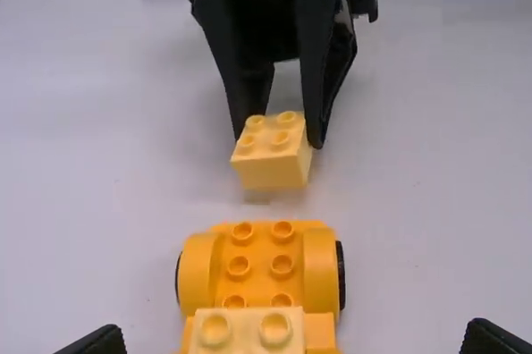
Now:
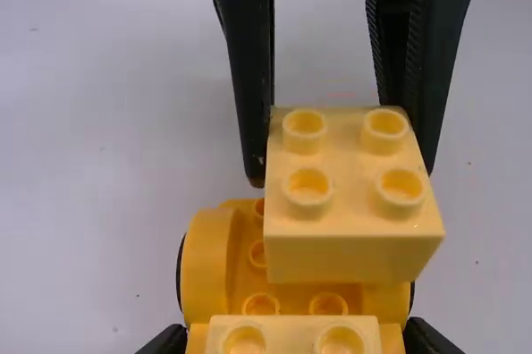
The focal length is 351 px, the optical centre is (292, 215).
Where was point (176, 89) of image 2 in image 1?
[180, 128]
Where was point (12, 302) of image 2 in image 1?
[62, 303]
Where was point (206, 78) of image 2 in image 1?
[205, 117]
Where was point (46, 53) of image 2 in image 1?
[73, 99]
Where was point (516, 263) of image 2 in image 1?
[444, 263]
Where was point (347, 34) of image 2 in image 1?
hidden
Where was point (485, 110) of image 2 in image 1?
[435, 137]
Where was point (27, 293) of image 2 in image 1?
[72, 296]
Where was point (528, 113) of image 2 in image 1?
[471, 139]
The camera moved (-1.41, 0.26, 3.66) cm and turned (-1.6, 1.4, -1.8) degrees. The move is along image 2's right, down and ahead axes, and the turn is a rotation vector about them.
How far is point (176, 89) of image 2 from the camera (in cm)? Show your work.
In image 1: (180, 128)
Lens distortion: small
Corrected for the turn = (180, 128) rotated by (1.6, -1.4, 1.8) degrees = (173, 113)
Parallax in y = 113 - 89 = 24 px
Pixels from centre = 113 - 215 = -102 px
Depth = (focal length × move down - pixels from centre × move ahead) / parallax = (351 × 0.26 - (-102) × 3.66) / 24 = (91.26 - (-373.32)) / 24 = 464.58 / 24 = 19.4 cm
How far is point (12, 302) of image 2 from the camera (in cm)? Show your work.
In image 1: (62, 303)
Lens distortion: small
Corrected for the turn = (62, 303) rotated by (1.6, -1.4, 1.8) degrees = (49, 287)
Parallax in x = 49 - 12 = 37 px
Pixels from centre = 49 - 292 = -243 px
Depth = (focal length × move right - pixels from centre × move ahead) / parallax = (351 × (-1.41) - (-243) × 3.66) / 37 = (-494.91 - (-889.38)) / 37 = 394.47 / 37 = 10.7 cm
